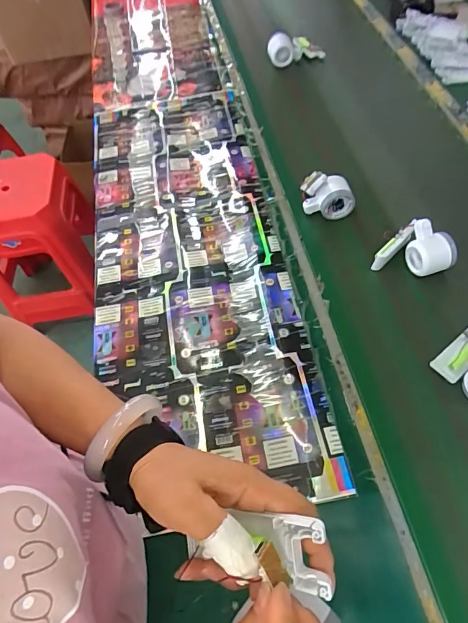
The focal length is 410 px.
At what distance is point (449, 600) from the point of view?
47.9cm

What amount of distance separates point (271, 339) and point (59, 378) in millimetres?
343

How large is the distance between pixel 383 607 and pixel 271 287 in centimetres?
43.1

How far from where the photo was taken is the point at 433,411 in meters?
0.577

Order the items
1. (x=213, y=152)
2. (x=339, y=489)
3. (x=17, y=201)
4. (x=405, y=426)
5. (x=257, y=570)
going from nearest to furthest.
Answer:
(x=257, y=570) < (x=339, y=489) < (x=405, y=426) < (x=213, y=152) < (x=17, y=201)

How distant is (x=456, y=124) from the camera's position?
0.892 meters

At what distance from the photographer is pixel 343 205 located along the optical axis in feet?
2.368

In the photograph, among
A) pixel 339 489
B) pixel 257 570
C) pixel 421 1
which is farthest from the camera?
pixel 421 1

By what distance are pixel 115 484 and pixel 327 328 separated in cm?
40.4

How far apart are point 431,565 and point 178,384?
40.0 cm

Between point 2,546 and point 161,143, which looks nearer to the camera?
point 2,546

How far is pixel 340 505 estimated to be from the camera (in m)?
0.470

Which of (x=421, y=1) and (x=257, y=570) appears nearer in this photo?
(x=257, y=570)

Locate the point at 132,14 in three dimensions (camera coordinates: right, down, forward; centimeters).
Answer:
(-33.0, -97.2, 135.8)

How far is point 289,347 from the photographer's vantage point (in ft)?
1.931

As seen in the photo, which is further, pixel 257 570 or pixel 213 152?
pixel 213 152

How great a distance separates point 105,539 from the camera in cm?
27.5

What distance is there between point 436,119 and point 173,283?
73.0 centimetres

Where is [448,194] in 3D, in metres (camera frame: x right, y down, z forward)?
(0.435, -0.237, 0.824)

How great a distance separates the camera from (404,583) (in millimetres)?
425

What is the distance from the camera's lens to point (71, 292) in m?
1.419

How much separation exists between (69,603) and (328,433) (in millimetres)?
372

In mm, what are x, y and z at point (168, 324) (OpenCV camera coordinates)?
(-100, 20, 630)
